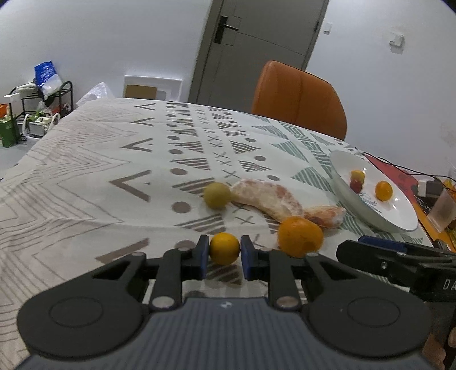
> one word, left or right: which side of the white plate seen at column 399, row 216 is the small yellow fruit seen at column 224, row 248 on in the picture?
Left
> To end up at the white plate seen at column 399, row 216, should the green fruit seen at column 217, row 195 be nudged left or right?
Right
> Along the camera's depth axis, is the small yellow fruit seen at column 224, row 248 closer or farther than the green fruit seen at column 217, row 195?
Closer
> Does the width of the green fruit seen at column 217, row 195 fall short of 4 cm? (Y/N)
Y
> Is the white plate seen at column 399, row 216 farther from the camera than the small yellow fruit seen at column 224, row 248? Answer farther if so, closer if not.
Farther
